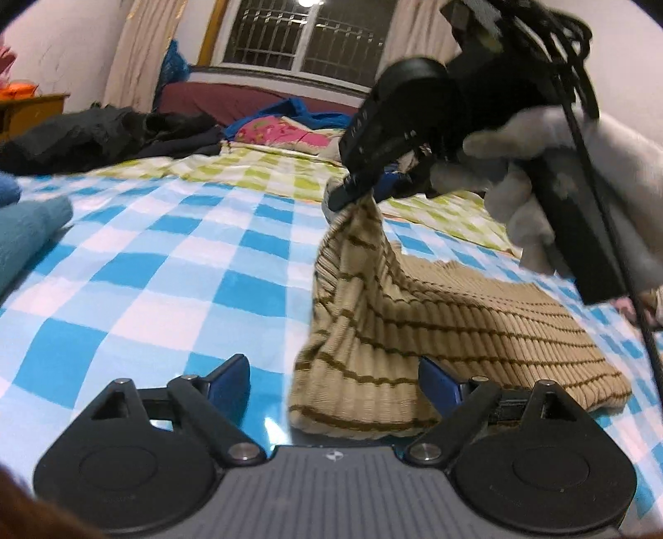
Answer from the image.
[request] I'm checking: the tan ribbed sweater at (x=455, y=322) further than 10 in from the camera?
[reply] no
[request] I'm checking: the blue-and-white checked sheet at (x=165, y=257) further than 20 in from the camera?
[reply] no
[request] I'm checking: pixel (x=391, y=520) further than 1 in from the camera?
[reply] yes
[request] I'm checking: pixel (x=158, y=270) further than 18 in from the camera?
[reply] no
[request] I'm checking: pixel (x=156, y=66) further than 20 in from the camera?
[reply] yes
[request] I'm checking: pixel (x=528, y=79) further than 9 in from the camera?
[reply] no
